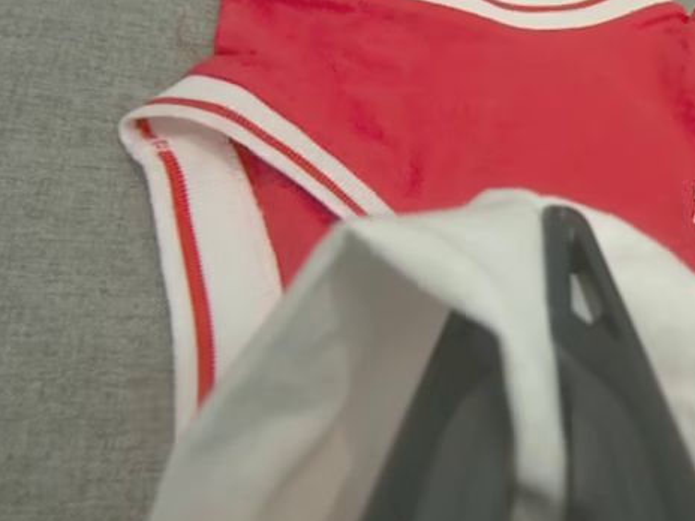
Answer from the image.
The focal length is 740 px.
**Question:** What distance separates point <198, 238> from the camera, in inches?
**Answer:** 7.1 inches

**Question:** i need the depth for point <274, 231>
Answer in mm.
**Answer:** 186 millimetres

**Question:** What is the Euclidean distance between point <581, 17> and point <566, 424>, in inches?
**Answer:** 8.9 inches

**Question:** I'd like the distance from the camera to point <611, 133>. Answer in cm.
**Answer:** 22.4 centimetres

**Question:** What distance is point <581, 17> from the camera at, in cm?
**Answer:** 25.8 centimetres

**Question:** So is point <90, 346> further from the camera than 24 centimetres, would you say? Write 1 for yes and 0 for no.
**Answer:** 0

